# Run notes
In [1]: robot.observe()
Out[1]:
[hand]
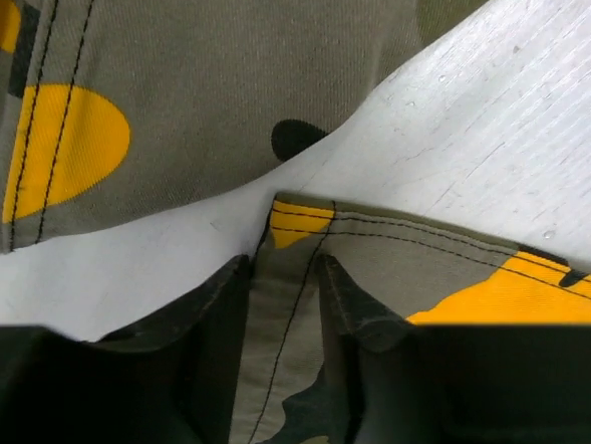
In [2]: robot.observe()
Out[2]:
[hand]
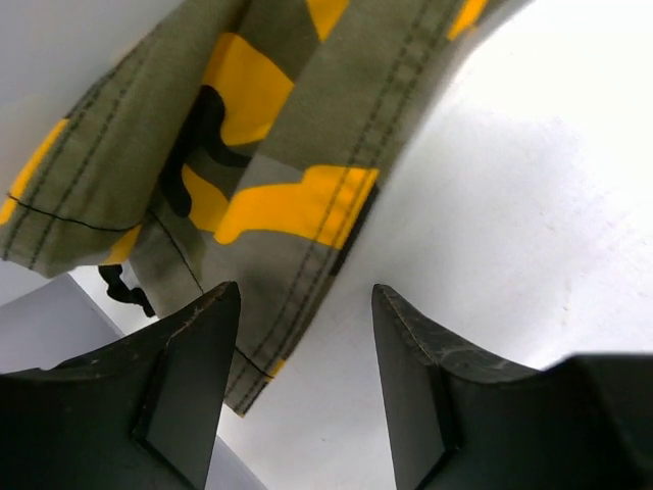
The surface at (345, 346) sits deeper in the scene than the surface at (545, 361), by three centimetres.
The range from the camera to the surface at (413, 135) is thirteen centimetres.
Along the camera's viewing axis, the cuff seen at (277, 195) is fifteen centimetres out.
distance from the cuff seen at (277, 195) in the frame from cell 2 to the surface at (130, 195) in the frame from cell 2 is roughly five centimetres
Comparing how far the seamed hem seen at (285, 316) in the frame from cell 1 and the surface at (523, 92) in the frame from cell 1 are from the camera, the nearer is the surface at (523, 92) in the frame from cell 1.
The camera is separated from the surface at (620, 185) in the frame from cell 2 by eleven centimetres.
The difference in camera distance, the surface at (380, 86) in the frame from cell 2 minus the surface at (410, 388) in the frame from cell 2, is four centimetres.
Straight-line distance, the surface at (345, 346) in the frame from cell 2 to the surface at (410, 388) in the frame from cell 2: eight centimetres.
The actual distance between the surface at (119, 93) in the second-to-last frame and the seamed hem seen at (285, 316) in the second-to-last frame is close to ten centimetres.
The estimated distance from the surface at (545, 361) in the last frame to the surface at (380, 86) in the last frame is eleven centimetres.
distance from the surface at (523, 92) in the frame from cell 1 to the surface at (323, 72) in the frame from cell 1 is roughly six centimetres
